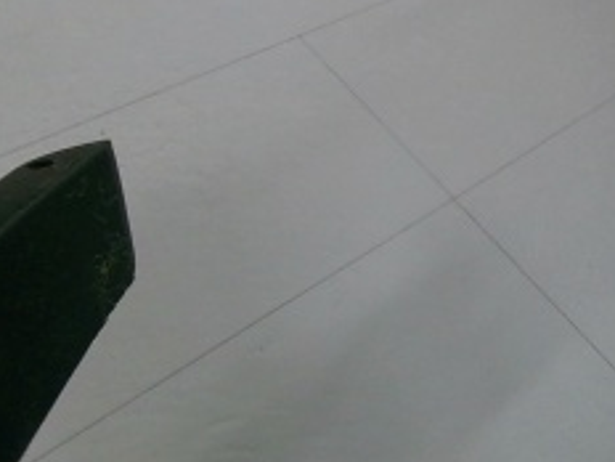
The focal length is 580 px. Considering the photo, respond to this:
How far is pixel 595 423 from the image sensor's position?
0.489ft

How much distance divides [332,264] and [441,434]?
57 mm

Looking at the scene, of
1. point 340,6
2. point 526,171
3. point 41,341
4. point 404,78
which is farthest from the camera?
point 340,6

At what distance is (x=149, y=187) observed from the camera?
18.8cm

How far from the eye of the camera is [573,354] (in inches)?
6.27

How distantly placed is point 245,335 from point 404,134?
3.54 inches

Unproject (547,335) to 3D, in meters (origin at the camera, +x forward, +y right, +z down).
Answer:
(0.162, 0.070, 0.031)

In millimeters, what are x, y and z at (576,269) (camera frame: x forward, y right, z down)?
(173, 85, 12)

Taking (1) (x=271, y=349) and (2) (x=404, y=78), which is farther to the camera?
(2) (x=404, y=78)

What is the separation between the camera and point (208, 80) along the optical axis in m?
0.213

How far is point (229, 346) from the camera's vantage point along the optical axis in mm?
161

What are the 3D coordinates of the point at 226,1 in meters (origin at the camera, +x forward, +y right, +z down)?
(0.236, -0.032, -0.093)

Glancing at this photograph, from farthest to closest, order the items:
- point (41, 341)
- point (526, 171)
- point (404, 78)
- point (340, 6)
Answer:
point (340, 6) > point (404, 78) > point (526, 171) > point (41, 341)

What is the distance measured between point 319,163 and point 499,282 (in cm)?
7.1

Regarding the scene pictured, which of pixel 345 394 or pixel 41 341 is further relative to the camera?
pixel 345 394

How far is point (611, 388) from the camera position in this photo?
0.505 feet

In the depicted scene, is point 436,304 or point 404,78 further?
point 404,78

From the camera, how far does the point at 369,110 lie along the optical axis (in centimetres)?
20.7

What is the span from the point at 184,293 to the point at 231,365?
2.6 centimetres

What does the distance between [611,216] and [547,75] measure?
0.067 metres

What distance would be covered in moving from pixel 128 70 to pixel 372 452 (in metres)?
0.155

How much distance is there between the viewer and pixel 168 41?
0.223m

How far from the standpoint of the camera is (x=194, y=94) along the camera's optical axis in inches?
8.24
